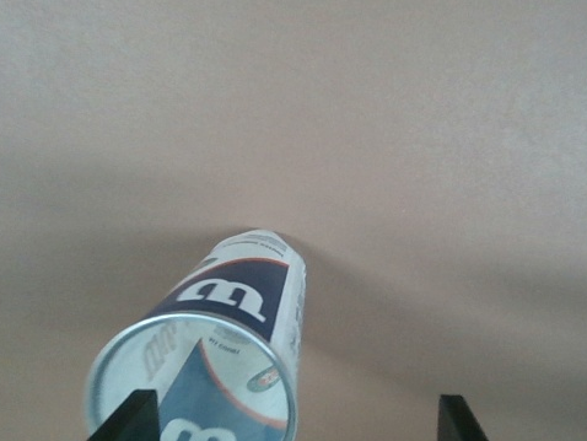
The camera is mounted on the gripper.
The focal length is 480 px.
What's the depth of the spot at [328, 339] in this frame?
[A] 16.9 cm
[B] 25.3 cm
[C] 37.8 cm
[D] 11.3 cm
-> [C] 37.8 cm
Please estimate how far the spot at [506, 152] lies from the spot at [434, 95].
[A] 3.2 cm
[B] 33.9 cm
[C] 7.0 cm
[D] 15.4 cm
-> [C] 7.0 cm
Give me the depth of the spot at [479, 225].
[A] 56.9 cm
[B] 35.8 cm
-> [B] 35.8 cm
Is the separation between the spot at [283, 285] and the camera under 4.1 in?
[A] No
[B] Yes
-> [A] No
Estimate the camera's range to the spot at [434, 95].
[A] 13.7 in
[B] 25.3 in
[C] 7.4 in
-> [A] 13.7 in
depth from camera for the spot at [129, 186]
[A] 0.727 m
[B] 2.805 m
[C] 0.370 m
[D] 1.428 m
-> [C] 0.370 m
